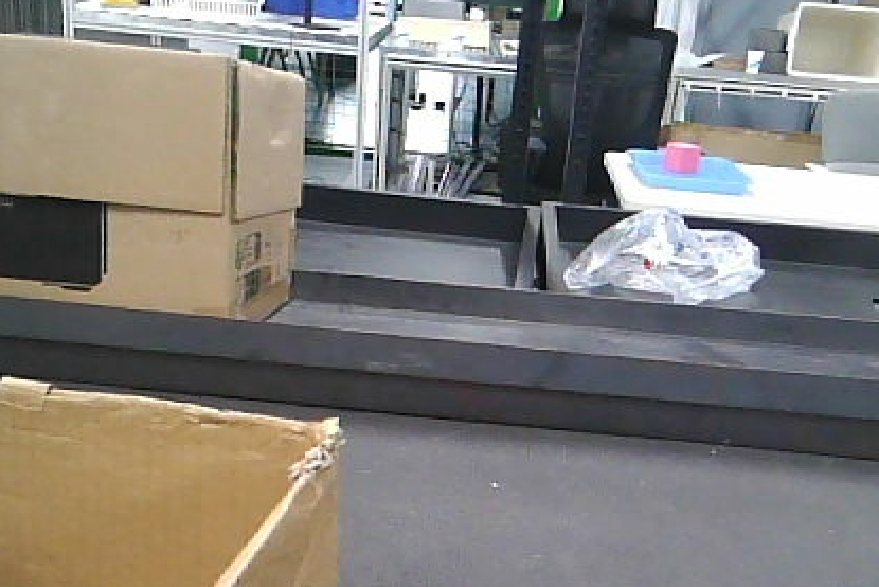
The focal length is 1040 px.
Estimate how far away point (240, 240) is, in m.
0.958
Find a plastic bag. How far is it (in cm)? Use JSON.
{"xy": [664, 255], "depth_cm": 164.5}
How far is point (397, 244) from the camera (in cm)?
172.8
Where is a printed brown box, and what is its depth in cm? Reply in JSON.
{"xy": [30, 157], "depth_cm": 89.4}
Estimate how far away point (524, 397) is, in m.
0.931
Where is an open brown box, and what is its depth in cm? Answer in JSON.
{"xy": [51, 518], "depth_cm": 50.4}
